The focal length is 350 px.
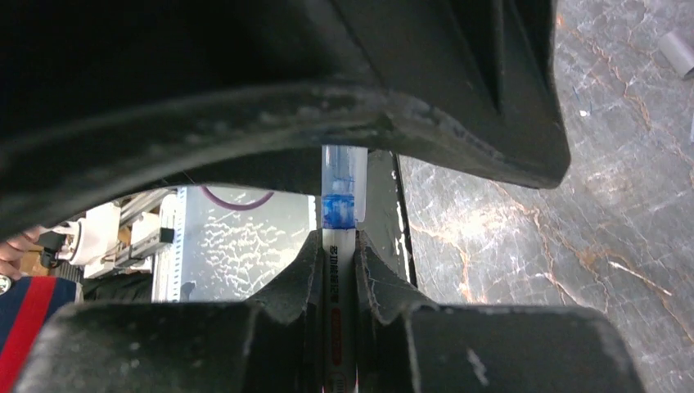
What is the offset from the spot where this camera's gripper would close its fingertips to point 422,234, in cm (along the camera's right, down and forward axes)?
(7.4, 1.8, 18.0)

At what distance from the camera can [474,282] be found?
289mm

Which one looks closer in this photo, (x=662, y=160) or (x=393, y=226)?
(x=662, y=160)

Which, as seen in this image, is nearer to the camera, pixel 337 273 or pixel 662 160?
pixel 337 273

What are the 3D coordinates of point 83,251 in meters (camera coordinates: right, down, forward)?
(-0.587, 0.121, 0.787)

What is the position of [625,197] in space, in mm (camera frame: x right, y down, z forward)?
(187, 0, 233)

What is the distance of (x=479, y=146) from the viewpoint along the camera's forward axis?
0.064 meters

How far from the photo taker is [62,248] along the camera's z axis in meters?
0.783

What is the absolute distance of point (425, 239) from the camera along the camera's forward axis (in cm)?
32.6

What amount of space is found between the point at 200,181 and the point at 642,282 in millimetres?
262

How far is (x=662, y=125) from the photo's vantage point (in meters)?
0.228

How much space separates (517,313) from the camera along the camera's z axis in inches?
1.31

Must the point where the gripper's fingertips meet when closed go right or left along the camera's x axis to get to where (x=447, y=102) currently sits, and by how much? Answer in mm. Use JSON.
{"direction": "right", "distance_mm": 19}

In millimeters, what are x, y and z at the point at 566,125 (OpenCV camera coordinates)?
(168, -54, 266)

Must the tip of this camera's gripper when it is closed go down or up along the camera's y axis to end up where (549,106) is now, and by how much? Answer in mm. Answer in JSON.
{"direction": "up", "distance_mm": 39}

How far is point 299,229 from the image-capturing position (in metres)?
0.441

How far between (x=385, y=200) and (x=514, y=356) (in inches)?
13.19

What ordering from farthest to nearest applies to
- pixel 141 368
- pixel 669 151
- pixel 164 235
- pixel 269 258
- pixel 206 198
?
pixel 164 235
pixel 206 198
pixel 269 258
pixel 669 151
pixel 141 368

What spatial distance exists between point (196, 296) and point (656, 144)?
0.596 m

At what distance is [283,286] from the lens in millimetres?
86

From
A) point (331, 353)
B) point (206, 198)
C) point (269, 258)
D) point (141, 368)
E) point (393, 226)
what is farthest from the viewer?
point (206, 198)

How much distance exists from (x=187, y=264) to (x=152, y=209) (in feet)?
0.728

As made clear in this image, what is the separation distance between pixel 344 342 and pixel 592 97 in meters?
0.265

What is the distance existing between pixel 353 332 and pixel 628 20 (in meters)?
0.300

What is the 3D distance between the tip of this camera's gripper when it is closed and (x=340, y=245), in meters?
0.035

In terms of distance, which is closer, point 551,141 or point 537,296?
point 551,141

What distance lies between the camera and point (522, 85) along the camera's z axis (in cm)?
7.8
